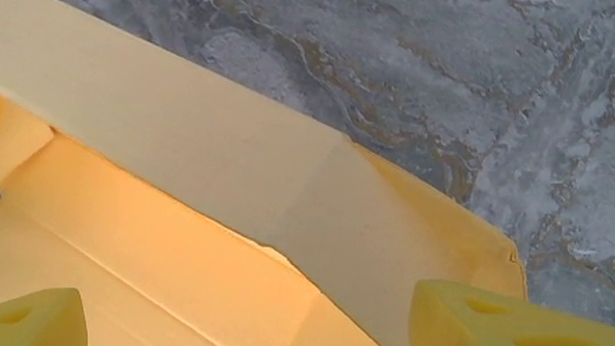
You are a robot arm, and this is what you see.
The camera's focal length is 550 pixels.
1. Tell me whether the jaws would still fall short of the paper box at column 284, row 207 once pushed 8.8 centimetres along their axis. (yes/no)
no
